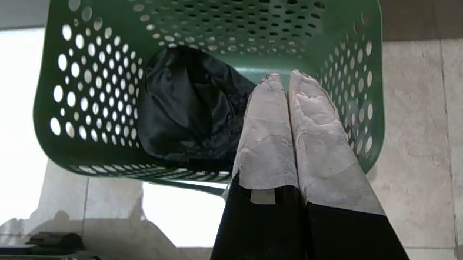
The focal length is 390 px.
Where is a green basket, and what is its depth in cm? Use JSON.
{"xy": [229, 10], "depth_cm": 56.7}
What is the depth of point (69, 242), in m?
0.589
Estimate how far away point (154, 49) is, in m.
0.667
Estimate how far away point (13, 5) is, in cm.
65.4
